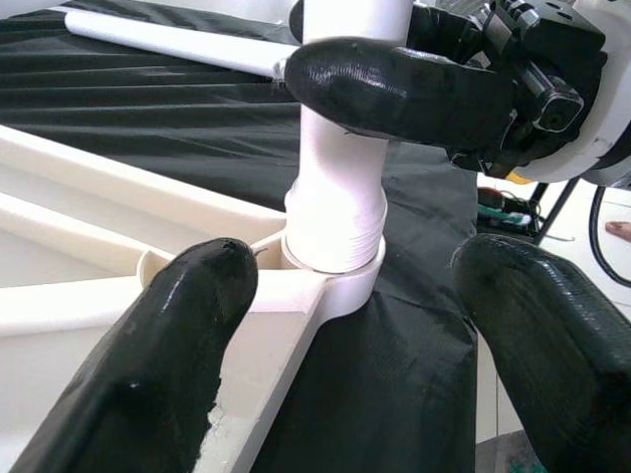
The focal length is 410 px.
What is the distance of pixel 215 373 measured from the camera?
0.246 ft

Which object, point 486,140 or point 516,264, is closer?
point 516,264

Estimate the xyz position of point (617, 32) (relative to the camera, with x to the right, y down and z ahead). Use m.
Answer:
(0.092, -0.062, 0.122)

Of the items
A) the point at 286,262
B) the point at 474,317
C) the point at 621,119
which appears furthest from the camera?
the point at 286,262

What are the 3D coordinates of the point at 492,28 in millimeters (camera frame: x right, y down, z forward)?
(62, -72, 140)

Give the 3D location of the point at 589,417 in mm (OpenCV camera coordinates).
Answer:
(40, 27, 59)

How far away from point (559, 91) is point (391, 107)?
0.053m

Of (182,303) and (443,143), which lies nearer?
(182,303)

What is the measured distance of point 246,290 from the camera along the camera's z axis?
3.75 inches

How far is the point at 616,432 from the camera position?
0.184ft

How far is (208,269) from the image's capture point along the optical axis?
8.1 cm

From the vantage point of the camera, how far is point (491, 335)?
83mm

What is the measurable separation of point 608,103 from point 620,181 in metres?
0.036

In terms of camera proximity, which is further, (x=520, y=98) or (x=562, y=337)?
(x=520, y=98)

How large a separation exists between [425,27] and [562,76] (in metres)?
0.062

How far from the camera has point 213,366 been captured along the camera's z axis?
0.073m

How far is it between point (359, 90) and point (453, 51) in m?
0.091

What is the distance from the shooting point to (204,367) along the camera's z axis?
0.069 metres

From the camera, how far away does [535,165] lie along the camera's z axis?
146 mm

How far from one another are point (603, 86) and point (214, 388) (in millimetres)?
140

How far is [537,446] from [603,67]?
115 millimetres

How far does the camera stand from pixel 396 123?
9.9 centimetres

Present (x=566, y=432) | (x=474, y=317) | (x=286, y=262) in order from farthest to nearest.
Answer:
(x=286, y=262) → (x=474, y=317) → (x=566, y=432)
